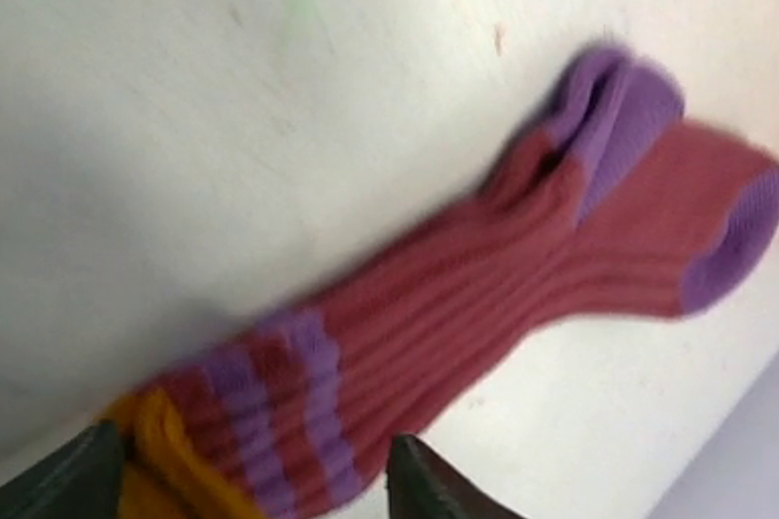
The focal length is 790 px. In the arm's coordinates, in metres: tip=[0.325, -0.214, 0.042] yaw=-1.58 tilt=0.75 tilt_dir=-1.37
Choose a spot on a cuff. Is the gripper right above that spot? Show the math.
Cuff: at (176, 509)
Spot straight below the gripper: (158, 362)
Offset right in the picture ≈ -0.011 m (measured parallel to the ground, though from here the point appears right of the landing spot)
Offset up in the picture ≈ -0.024 m
Picture right, in the arm's axes = (cos(yaw), sin(yaw)) = (cos(-1.58), sin(-1.58)) = (-0.009, -1.000)
Picture up, in the arm's axes = (-sin(yaw), cos(yaw)) = (1.000, -0.009)
Move = offset right × picture right + offset up × picture up = -0.011 × (-0.009, -1.000) + (-0.024) × (1.000, -0.009) = (-0.024, 0.011) m
New position = tip + move = (0.325, -0.214) + (-0.024, 0.011) = (0.301, -0.203) m
Length of the move = √((-0.024)² + 0.011²) = 0.026 m
Lined up (within 0.02 m)? 0.026 ≥ 0.02, so no
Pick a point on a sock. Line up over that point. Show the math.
Sock: at (489, 318)
Spot straight below the gripper: (158, 362)
Offset right in the picture ≈ 0.098 m
Offset up in the picture ≈ -0.031 m (measured parallel to the ground, though from here the point appears above the landing spot)
Picture right, in the arm's axes = (cos(yaw), sin(yaw)) = (cos(-1.58), sin(-1.58)) = (-0.009, -1.000)
Picture up, in the arm's axes = (-sin(yaw), cos(yaw)) = (1.000, -0.009)
Move = offset right × picture right + offset up × picture up = 0.098 × (-0.009, -1.000) + (-0.031) × (1.000, -0.009) = (-0.032, -0.098) m
New position = tip + move = (0.325, -0.214) + (-0.032, -0.098) = (0.293, -0.312) m
Length of the move = √((-0.032)² + (-0.098)²) = 0.103 m
Already lined up (within 0.02 m)? 0.103 ≥ 0.02, so no
